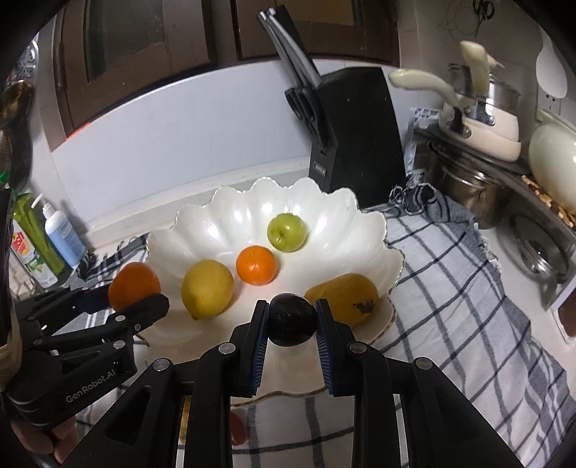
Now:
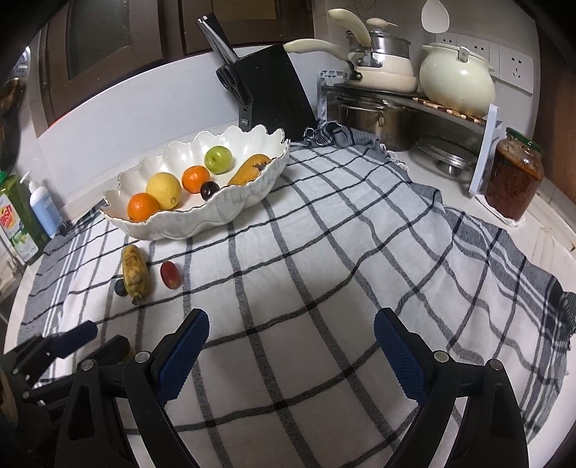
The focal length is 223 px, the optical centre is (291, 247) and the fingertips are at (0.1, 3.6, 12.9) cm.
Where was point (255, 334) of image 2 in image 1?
out of view
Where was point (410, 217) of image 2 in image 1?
[498, 363]
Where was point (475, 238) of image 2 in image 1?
[541, 386]
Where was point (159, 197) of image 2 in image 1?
[206, 303]
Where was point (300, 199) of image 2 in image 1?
[396, 327]
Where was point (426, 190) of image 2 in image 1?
[517, 318]
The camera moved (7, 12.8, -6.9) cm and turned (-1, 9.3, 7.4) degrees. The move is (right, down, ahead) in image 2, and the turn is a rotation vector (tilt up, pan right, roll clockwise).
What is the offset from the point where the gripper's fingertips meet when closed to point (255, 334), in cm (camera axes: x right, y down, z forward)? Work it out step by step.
Same point in image 1: out of view, so can't triangulate
Estimated depth ≈ 16.1 cm
Right of the camera ≈ -2.8 cm
Down from the camera ≈ 6.7 cm
From the fingertips = (right, down, depth) - fingertips = (-2.8, 6.7, 16.1) - (0.1, 3.6, 12.9) = (-2.9, 3.1, 3.2) cm
Between the fingers? no
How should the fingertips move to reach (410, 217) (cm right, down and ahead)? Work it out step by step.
Same point in image 1: (498, 363)
Lens distortion: too large to triangulate
Estimated depth ≈ 23.9 cm
Right of the camera ≈ 14.4 cm
Down from the camera ≈ -3.6 cm
From the fingertips = (right, down, depth) - fingertips = (14.4, -3.6, 23.9) - (0.1, 3.6, 12.9) = (14.3, -7.2, 11.0) cm
Between the fingers? no
